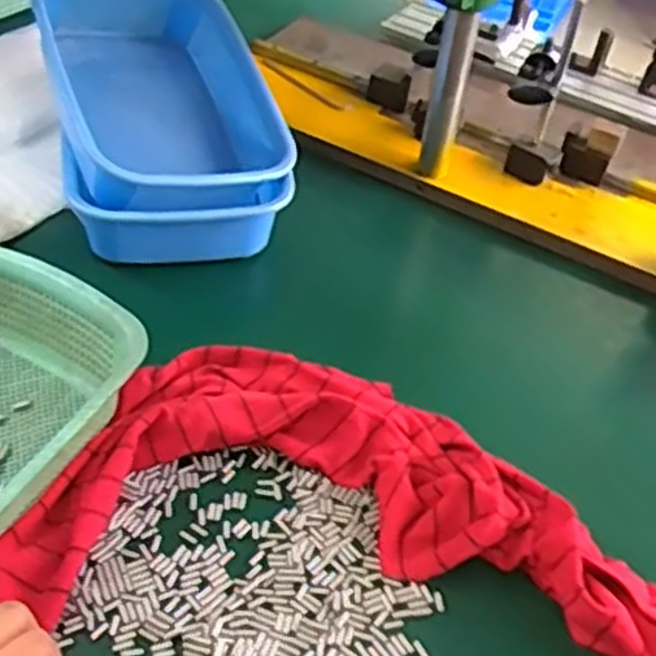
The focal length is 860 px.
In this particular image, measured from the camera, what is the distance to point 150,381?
651mm

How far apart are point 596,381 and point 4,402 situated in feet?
1.677

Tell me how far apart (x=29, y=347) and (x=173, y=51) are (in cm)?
42.8

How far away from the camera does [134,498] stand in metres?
0.598

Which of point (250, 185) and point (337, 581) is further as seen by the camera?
point (250, 185)

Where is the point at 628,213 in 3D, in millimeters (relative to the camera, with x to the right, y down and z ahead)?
(300, -116, 892)

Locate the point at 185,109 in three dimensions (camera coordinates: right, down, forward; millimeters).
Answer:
(-160, -245, 944)

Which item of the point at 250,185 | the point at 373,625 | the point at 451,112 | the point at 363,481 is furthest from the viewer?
the point at 451,112

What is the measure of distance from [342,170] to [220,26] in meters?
0.200

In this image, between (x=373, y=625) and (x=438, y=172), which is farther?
(x=438, y=172)

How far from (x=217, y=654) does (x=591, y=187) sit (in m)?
0.625

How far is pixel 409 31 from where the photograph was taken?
1.152 m

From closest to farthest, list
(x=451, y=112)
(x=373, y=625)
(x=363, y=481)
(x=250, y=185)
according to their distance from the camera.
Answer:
(x=373, y=625)
(x=363, y=481)
(x=250, y=185)
(x=451, y=112)

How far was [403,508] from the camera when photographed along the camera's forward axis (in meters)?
0.609

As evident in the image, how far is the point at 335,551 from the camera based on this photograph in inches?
23.51

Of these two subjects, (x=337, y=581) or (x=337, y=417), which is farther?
(x=337, y=417)

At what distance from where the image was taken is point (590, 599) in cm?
55.9

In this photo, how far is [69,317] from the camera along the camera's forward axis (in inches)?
25.17

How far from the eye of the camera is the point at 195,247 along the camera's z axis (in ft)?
2.537

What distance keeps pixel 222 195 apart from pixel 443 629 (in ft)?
1.344

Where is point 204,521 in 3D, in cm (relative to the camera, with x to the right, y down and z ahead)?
(-8.6, 13.3, 59.8)

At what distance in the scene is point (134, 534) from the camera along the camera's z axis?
1.902ft

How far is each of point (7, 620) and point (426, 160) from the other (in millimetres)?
618
